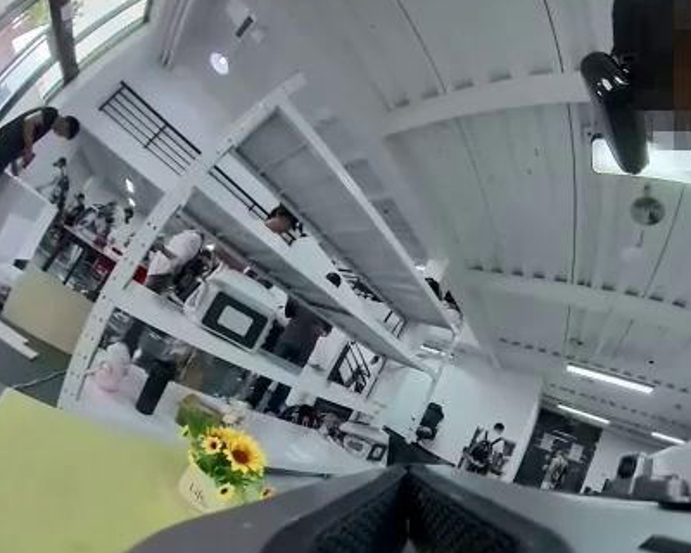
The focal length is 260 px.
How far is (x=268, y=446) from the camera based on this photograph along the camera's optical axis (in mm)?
1119

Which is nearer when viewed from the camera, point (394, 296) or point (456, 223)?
point (394, 296)

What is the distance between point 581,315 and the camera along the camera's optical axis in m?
2.243

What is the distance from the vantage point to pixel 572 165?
52.65 inches

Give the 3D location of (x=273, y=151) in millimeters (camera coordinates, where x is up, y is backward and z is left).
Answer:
(605, -1273, 351)

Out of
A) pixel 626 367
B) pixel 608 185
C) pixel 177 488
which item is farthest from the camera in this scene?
pixel 626 367

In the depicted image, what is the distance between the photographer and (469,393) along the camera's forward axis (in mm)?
4415

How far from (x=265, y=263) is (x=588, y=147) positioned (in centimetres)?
205.1

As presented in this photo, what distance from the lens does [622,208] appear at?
1240 mm

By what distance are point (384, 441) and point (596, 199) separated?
7.707 feet

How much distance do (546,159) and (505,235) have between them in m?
0.906

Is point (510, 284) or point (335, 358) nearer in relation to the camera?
point (510, 284)

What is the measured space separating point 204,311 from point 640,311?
10.670 feet

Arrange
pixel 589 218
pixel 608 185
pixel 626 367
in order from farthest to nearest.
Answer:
pixel 626 367 > pixel 589 218 > pixel 608 185

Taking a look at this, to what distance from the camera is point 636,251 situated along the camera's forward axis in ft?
3.611

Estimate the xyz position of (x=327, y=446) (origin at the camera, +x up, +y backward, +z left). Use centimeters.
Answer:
(-110.0, -149.4, 16.1)

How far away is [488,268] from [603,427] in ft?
16.232

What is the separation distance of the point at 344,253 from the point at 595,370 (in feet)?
11.612

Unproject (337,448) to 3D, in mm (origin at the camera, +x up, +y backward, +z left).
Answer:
(-1164, -1552, 97)

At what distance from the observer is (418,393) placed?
4.903 metres

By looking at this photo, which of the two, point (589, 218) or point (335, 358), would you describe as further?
point (335, 358)

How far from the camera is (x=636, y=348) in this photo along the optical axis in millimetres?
1887

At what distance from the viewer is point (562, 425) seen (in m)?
3.677
